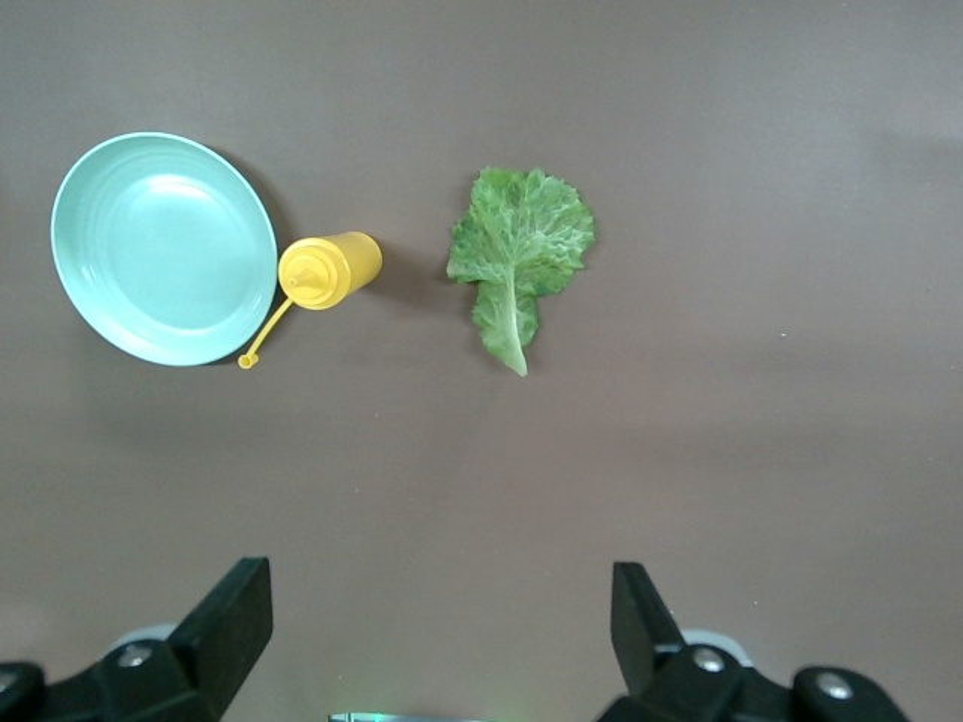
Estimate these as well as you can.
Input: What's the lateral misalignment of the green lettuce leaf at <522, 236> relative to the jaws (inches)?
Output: Should be 1.8 in to the right.
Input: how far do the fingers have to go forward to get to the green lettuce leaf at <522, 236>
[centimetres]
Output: 34.5 cm along the approach axis.
